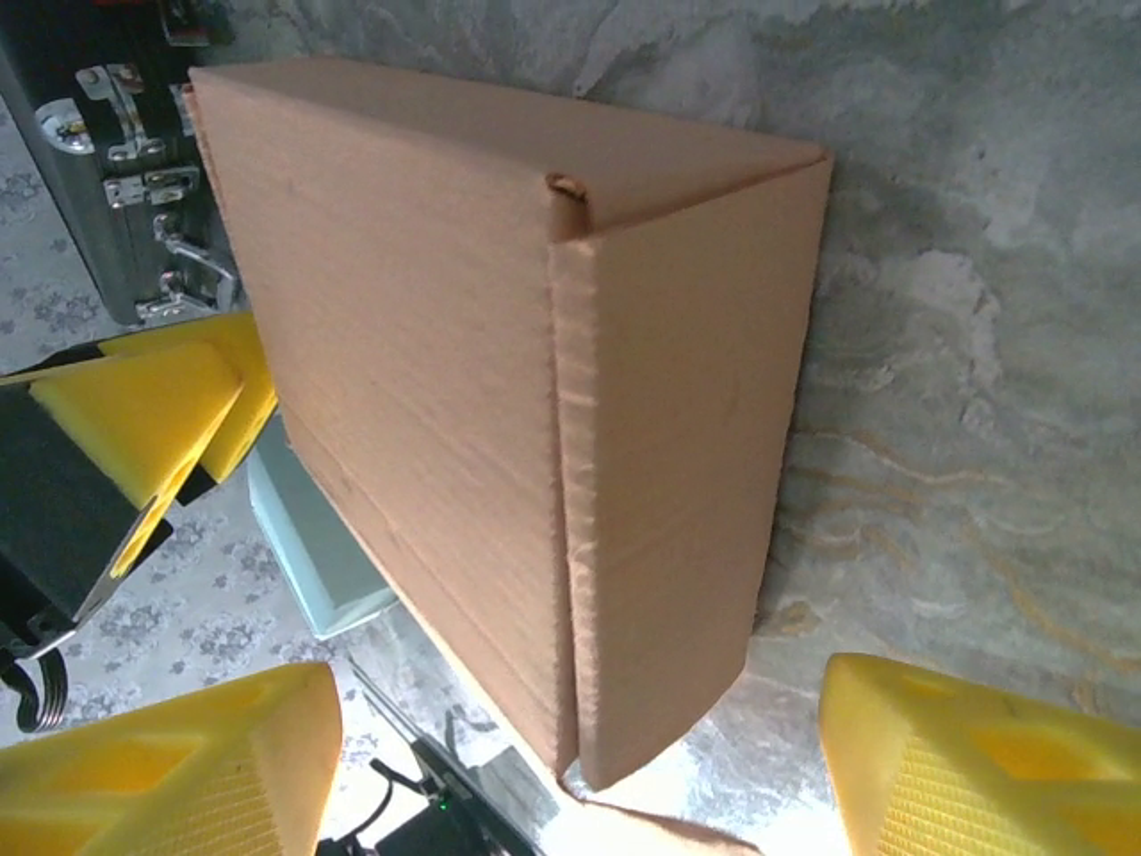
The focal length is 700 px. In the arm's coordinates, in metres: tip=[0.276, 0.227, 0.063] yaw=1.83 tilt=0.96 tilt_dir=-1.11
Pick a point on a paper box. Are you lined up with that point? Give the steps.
Paper box: at (446, 357)
Spot straight below the gripper: (652, 645)
Error right in the picture ≈ -0.036 m
Error up in the picture ≈ 0.035 m
Picture right, in the arm's axes = (cos(yaw), sin(yaw)) = (cos(1.83), sin(1.83)) = (-0.256, 0.967)
Picture up, in the arm's axes = (-sin(yaw), cos(yaw)) = (-0.967, -0.256)
Move = error right × picture right + error up × picture up = -0.036 × (-0.256, 0.967) + 0.035 × (-0.967, -0.256) = (-0.025, -0.044) m
Target = tip + move = (0.276, 0.227) + (-0.025, -0.044) = (0.251, 0.183) m
Distance to move = √((-0.025)² + (-0.044)²) = 0.051 m
Lined up (within 0.02 m)? 0.051 ≥ 0.02, so no
